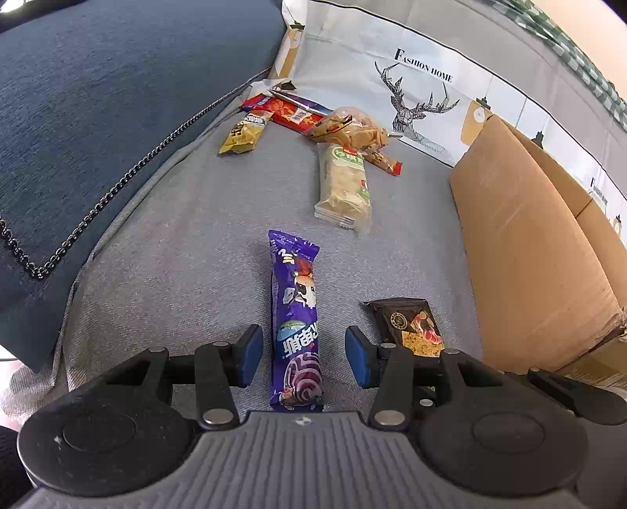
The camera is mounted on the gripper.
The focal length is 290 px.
camera-to-purple bar @ x=296, y=313 distance:
15.6 cm
est. distance pixel x=292, y=211 to the purple bar @ x=296, y=313:
12.4 cm
pixel x=292, y=211 depth (from camera):
25.6 cm
pixel x=460, y=87 distance to camera:
47.2 cm
pixel x=345, y=263 z-depth:
23.5 cm
camera depth of pixel x=120, y=129:
14.5 cm
far object pixel x=323, y=103 vs pixel x=133, y=91:
Pixel x=323, y=103
pixel x=193, y=309 distance from lens:
17.1 cm
